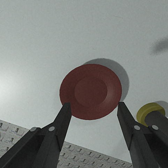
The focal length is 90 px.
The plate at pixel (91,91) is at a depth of 26 centimeters.
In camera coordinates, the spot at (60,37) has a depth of 21 centimeters.
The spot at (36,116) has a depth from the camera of 29 centimeters.
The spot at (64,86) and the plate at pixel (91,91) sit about 7 centimeters from each other.
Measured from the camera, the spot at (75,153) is 131 centimeters away.
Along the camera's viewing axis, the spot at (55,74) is 24 centimeters out.
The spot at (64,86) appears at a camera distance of 24 centimeters.
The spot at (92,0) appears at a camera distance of 19 centimeters.
